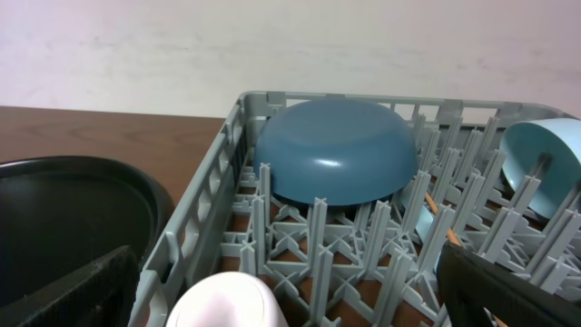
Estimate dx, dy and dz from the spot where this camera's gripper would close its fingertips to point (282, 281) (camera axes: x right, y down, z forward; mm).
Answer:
(-4, 68, 160)

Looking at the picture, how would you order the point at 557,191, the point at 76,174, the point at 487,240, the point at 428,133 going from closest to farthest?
1. the point at 487,240
2. the point at 557,191
3. the point at 76,174
4. the point at 428,133

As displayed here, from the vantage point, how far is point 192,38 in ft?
1.797

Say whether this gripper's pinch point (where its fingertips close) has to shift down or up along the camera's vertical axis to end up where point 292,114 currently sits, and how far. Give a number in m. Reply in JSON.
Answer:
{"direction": "up", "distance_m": 0.093}

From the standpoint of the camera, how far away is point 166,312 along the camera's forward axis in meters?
0.187

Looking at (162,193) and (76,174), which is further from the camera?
(76,174)

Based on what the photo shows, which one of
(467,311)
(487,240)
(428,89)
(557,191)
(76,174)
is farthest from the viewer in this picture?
(428,89)

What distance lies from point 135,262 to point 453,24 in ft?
1.960

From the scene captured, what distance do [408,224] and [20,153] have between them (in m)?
0.590

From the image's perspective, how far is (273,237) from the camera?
317 mm

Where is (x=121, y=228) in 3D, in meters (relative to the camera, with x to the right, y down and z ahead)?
(-0.191, 0.076, 0.335)

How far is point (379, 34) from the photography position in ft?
1.712

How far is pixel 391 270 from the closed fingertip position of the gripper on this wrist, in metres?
0.144

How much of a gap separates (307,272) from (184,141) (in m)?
0.353

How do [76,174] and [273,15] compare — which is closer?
[76,174]

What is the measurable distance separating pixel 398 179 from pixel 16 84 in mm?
782

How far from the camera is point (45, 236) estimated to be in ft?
1.046

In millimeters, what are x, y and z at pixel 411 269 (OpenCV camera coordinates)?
(119, 103, 281)

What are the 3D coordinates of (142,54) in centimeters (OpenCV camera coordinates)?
(-28.3, -21.0, 56.8)

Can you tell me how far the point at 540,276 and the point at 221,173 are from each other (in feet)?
1.070

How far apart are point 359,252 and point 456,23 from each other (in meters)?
0.447

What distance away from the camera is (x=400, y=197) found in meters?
0.357

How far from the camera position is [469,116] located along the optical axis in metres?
0.495

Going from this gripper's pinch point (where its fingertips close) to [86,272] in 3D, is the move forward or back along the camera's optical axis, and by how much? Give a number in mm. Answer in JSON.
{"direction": "back", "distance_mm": 23}

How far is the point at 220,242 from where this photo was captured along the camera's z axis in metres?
0.297

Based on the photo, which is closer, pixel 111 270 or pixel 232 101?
pixel 111 270

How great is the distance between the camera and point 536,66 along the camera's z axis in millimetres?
529
